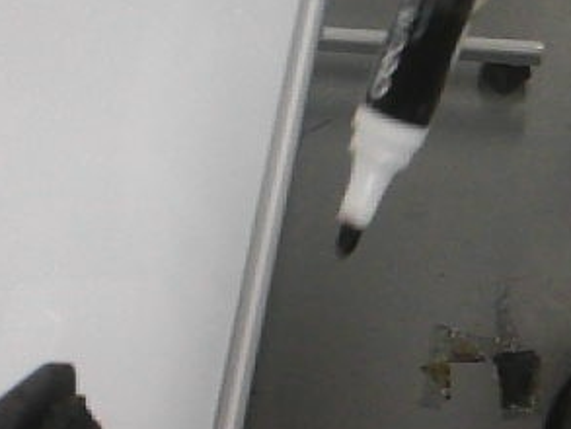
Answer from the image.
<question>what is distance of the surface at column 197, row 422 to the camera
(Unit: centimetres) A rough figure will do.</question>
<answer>Its depth is about 44cm.</answer>
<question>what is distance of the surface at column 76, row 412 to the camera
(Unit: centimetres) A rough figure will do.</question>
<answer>Its depth is about 10cm.</answer>
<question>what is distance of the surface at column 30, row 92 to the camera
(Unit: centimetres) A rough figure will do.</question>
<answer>Its depth is about 39cm.</answer>
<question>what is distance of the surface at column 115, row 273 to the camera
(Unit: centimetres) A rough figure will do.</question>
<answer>Its depth is about 42cm.</answer>
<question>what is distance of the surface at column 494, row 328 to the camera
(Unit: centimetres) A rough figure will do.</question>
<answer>Its depth is about 113cm.</answer>
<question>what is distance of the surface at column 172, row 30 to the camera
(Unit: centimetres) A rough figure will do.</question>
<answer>Its depth is about 45cm.</answer>
